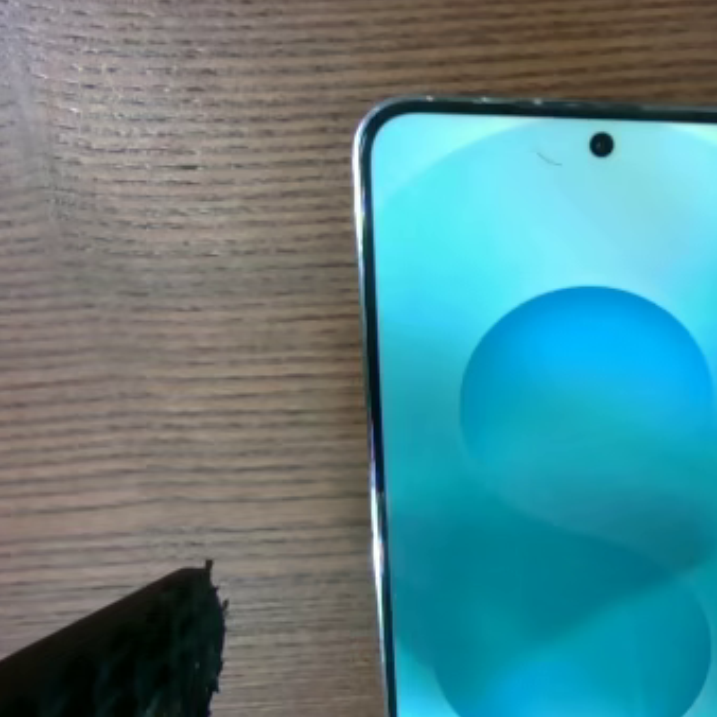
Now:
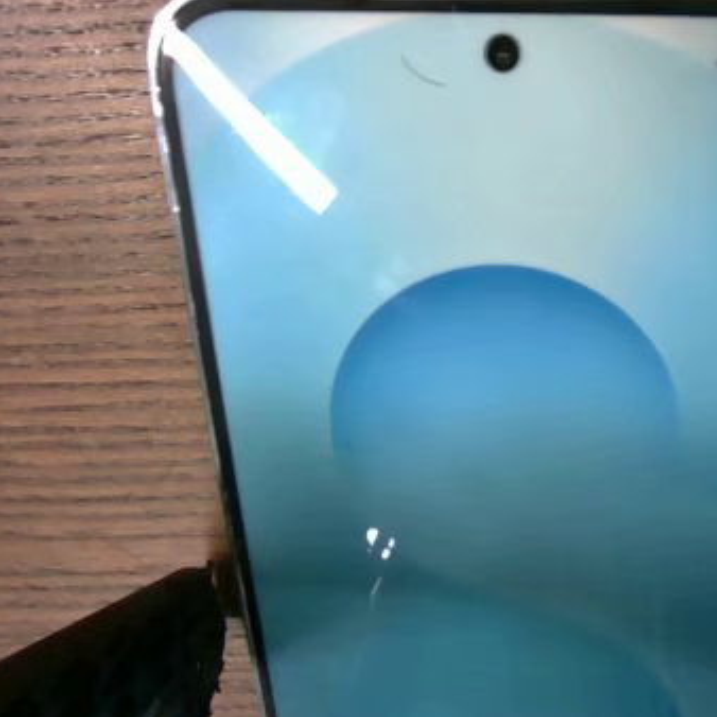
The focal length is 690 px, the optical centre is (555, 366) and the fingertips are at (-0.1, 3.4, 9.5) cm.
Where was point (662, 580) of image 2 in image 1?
[696, 520]
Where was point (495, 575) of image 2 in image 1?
[575, 517]
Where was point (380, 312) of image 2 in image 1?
[504, 320]
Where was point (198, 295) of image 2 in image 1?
[370, 308]
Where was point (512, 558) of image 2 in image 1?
[588, 504]
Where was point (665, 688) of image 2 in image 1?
[696, 603]
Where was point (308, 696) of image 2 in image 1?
[421, 619]
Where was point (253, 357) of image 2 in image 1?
[407, 353]
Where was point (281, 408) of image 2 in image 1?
[424, 390]
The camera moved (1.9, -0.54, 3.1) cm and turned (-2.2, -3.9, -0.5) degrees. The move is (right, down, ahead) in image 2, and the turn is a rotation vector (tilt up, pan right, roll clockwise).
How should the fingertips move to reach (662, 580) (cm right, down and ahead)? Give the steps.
Match in image 1: (696, 520)
Lens distortion: small
Corrected for the turn = (696, 520) rotated by (2.2, 3.9, 0.5) degrees = (743, 496)
Parallax in y = 496 − 580 = -84 px
Pixels from centre = 496 − 366 = 130 px
Depth = (focal length × move down − pixels from centre × move ahead) / parallax = (690 × (-0.54) − 130 × 3.1) / (-84) = (-372.6 − 403) / (-84) = -775.6 / (-84) = 9.2 cm
Right of the camera = (x − centre x) × depth / focal length = (662 − 555) × 9.2 / 690 = 1.4 cm
Down from the camera = (y − centre y) × depth / focal length = (580 − 366) × 9.2 / 690 = 2.9 cm
Offset = (right, down, depth) − fingertips = (1.4, 2.9, 9.2) − (-0.1, 3.4, 9.5) = (1.5, -0.5, -0.3) cm
Is that point where the fingertips would close? yes
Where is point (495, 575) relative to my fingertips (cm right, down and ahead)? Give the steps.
Match in image 1: (575, 517)
Lens distortion: small
Corrected for the turn = (575, 517) rotated by (2.2, 3.9, 0.5) degrees = (621, 490)
Parallax in x = 621 − 495 = 126 px
Pixels from centre = 621 − 555 = 66 px
Depth = (focal length × move right − pixels from centre × move ahead) / parallax = (690 × 1.9 − 66 × 3.1) / 126 = (1311 − 204.6) / 126 = 1106.4 / 126 = 8.8 cm
Right of the camera = (x − centre x) × depth / focal length = (495 − 555) × 8.8 / 690 = -0.8 cm
Down from the camera = (y − centre y) × depth / focal length = (575 − 366) × 8.8 / 690 = 2.7 cm
Offset = (right, down, depth) − fingertips = (-0.8, 2.7, 8.8) − (-0.1, 3.4, 9.5) = (-0.7, -0.7, -0.7) cm
Is that point where the fingertips would close? yes
